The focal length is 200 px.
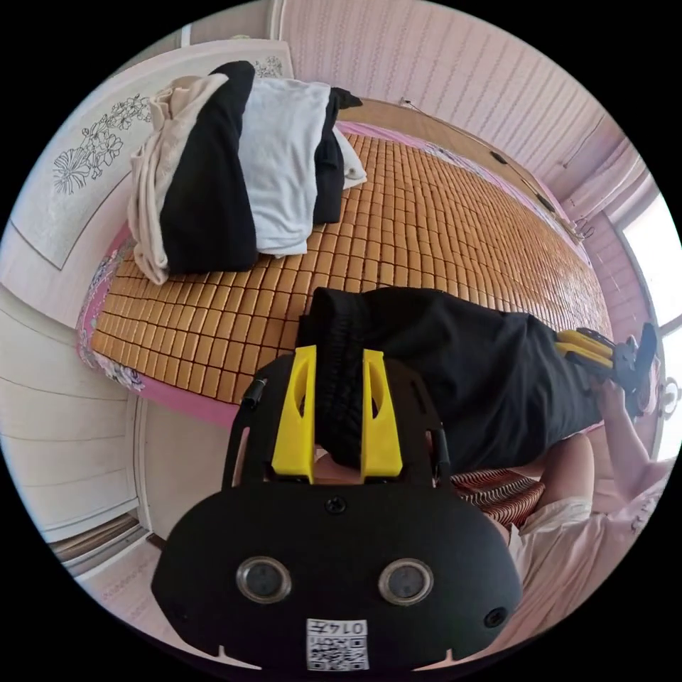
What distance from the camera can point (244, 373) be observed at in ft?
0.866

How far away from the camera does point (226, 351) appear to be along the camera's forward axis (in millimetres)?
268

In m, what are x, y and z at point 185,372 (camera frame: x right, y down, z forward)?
(-0.246, 0.039, 0.252)

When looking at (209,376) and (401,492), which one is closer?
(401,492)

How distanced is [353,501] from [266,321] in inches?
10.95

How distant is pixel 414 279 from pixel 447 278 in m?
0.076

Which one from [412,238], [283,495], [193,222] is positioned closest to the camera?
[283,495]

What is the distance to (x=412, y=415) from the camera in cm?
7.9

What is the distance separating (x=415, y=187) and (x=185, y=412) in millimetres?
701

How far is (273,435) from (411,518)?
2.16 inches

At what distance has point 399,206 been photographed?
0.378m

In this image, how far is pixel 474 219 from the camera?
418 mm

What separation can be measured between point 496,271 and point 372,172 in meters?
0.405

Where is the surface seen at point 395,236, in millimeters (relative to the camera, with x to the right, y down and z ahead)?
(99, -215, 349)

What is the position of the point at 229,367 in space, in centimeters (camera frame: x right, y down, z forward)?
(-16.6, 3.0, 26.3)

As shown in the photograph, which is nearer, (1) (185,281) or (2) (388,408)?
(2) (388,408)

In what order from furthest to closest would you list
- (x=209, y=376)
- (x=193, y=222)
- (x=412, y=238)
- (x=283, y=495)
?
(x=412, y=238), (x=209, y=376), (x=193, y=222), (x=283, y=495)

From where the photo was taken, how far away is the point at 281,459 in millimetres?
62

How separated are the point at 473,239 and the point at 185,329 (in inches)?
25.12

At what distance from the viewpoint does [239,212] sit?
0.604ft

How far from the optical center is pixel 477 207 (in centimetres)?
43.9

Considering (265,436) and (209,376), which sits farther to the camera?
(209,376)

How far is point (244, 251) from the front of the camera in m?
0.213
